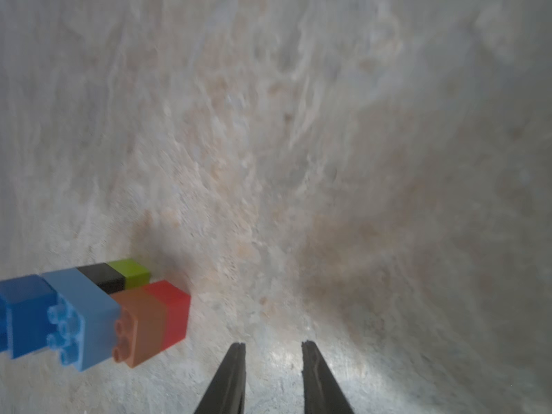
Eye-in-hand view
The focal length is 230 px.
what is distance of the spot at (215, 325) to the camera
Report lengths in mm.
151 mm
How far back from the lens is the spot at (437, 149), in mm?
94 mm
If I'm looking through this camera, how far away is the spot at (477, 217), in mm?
87 mm
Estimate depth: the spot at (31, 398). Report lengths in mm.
341 mm
